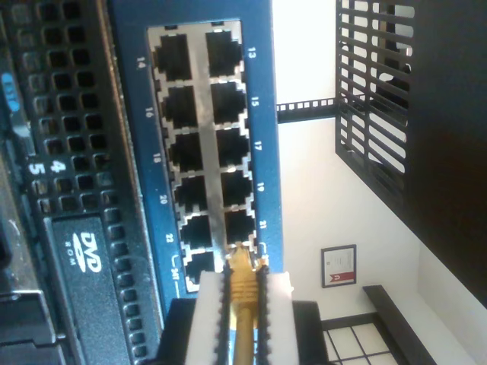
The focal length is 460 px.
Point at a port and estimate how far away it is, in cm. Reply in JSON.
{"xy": [224, 49], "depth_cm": 13.2}
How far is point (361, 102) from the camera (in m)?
0.509
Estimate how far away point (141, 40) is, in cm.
12.7
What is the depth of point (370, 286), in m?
5.036
